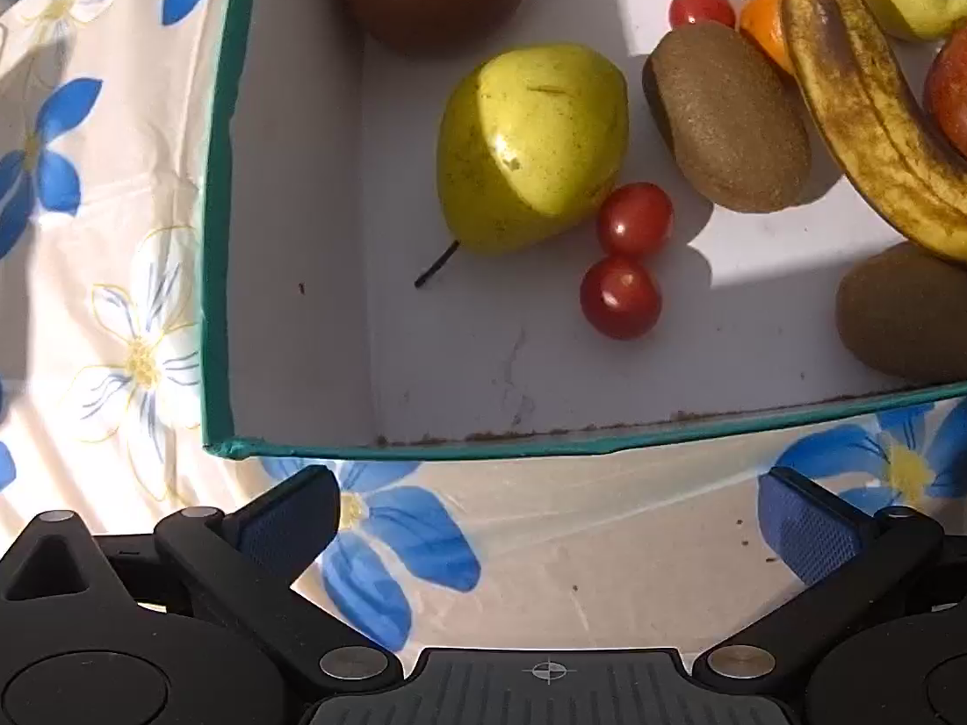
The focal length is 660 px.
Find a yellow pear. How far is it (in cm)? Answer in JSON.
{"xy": [530, 141], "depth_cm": 17.9}
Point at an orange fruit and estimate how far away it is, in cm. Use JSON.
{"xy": [764, 16], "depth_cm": 20.9}
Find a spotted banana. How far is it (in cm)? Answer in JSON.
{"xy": [886, 121], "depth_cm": 17.7}
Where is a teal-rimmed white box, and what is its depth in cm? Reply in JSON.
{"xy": [229, 174], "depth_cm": 13.6}
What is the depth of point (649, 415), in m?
0.22
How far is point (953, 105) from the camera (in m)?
0.19
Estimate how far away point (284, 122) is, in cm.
16.7
